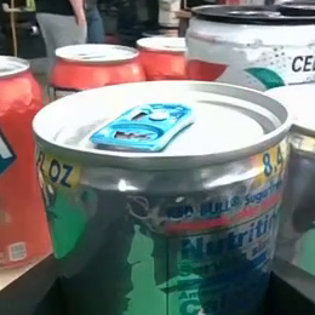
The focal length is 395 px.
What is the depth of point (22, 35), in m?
3.570
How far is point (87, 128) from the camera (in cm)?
8.0
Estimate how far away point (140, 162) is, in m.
0.063
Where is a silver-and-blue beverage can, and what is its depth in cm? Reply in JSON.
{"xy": [170, 232], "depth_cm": 6.7}
